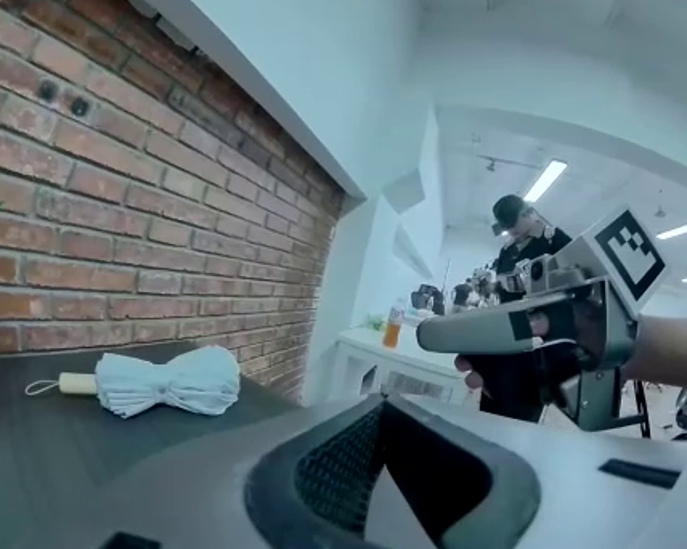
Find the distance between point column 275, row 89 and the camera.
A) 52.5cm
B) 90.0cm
A

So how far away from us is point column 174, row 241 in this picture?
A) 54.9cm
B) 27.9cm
A

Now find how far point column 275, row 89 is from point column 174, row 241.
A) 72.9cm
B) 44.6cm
B

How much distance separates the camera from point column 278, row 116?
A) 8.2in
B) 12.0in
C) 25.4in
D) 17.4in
C

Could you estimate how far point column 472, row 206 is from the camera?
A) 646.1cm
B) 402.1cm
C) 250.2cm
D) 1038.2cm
B

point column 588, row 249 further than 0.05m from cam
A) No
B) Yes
B

